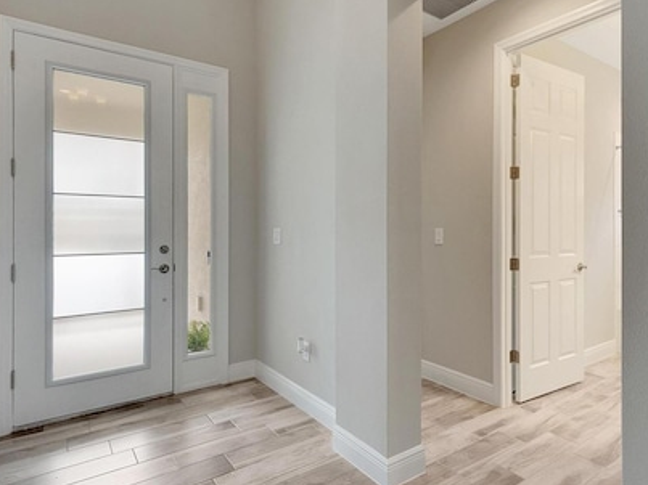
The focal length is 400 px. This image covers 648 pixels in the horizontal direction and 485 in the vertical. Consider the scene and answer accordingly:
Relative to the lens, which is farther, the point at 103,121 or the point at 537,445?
the point at 103,121

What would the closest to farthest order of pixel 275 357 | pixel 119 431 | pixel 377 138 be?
pixel 377 138 < pixel 119 431 < pixel 275 357

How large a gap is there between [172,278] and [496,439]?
92.1 inches

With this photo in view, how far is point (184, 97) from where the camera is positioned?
297 centimetres

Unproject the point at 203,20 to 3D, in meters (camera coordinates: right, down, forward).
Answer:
(-0.88, -1.67, 3.04)

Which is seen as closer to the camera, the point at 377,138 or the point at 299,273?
the point at 377,138

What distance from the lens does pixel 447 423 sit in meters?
2.50

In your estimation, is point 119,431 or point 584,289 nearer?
point 119,431

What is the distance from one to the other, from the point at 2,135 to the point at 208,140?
1178mm

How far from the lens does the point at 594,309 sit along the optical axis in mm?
3479

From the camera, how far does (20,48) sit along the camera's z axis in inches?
98.9

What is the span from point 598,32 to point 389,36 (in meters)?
2.24

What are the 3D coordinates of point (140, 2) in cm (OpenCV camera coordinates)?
(-125, -166, 284)

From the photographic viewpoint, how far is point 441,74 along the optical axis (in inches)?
123

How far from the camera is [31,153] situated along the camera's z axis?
2.57 meters

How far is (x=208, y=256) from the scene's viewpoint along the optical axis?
10.3 ft

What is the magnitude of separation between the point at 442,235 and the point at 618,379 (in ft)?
5.85

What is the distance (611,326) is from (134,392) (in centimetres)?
409

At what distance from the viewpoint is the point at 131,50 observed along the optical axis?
280 cm

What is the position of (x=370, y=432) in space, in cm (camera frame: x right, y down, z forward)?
(24, 92, 198)

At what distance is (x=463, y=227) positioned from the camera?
9.72ft

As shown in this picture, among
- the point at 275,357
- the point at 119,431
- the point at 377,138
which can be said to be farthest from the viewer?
the point at 275,357

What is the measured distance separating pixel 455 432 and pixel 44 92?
3.23m
